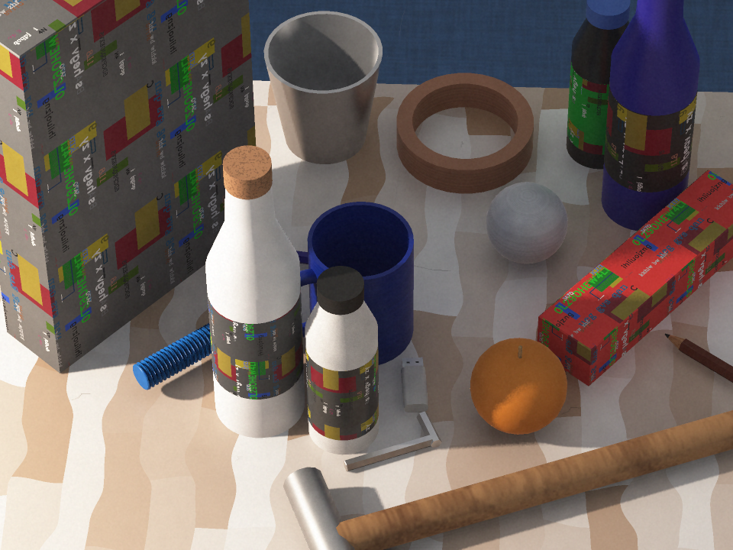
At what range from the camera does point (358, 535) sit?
6.386ft

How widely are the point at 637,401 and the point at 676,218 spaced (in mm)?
141

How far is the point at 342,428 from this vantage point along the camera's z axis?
2.000 meters

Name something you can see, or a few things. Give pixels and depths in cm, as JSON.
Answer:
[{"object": "hex key", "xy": [399, 448], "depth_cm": 201.5}]

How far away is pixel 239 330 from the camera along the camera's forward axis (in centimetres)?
195.2

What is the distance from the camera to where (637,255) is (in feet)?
6.844

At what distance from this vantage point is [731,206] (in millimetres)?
2116

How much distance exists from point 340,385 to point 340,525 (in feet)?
0.297

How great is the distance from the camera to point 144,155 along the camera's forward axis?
200.6 centimetres

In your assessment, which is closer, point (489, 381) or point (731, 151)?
point (489, 381)

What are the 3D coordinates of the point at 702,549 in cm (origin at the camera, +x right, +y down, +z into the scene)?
(21.5, 17.6, 196.6)

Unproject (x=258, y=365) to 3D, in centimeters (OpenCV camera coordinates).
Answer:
(-7.0, 5.8, 197.5)

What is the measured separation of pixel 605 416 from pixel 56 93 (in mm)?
432

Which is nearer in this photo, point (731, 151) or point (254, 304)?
point (254, 304)

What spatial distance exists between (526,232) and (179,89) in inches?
10.50

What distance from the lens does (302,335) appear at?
2061 millimetres

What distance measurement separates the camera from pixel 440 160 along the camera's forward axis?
7.111 ft
